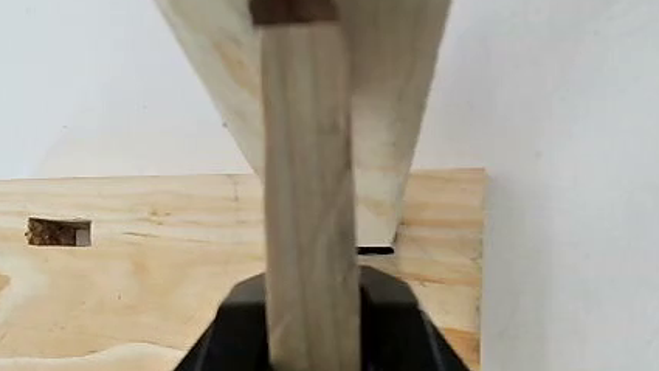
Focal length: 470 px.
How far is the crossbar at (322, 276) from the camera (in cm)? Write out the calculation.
Real size ~ 1.2 cm
Edge pixels: (263, 280), (358, 275)
Size in the image = sqrt((358 - 263)**2 + (280 - 275)**2) = 95 px
Depth = focal length * real size / size in the image = 470 * 1.2 / 95 = 5.9 cm
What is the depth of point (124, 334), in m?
0.16
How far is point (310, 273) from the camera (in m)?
0.06
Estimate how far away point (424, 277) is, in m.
0.15
